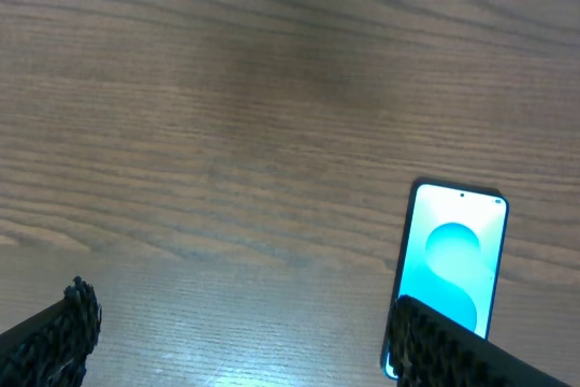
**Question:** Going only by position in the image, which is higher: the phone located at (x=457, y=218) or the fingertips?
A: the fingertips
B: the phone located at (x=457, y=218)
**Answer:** B

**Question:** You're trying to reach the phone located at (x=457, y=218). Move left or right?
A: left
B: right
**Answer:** B

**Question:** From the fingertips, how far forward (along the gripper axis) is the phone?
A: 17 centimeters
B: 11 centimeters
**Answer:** A

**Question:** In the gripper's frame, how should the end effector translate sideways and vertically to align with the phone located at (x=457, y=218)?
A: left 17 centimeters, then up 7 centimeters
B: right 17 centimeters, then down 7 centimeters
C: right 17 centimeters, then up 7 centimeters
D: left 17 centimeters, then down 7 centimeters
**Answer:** B

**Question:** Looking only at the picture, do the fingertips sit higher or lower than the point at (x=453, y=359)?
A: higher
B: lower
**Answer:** A

